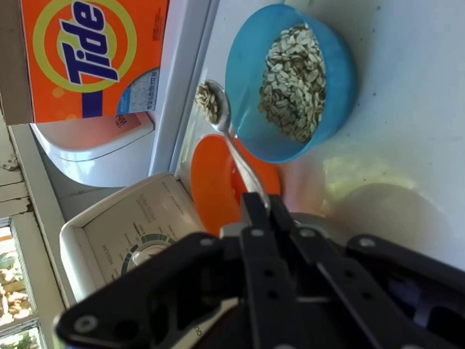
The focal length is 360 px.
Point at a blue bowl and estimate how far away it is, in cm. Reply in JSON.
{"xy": [266, 143], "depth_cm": 31.5}
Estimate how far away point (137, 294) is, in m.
0.095
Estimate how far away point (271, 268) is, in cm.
9.9
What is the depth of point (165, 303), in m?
0.099
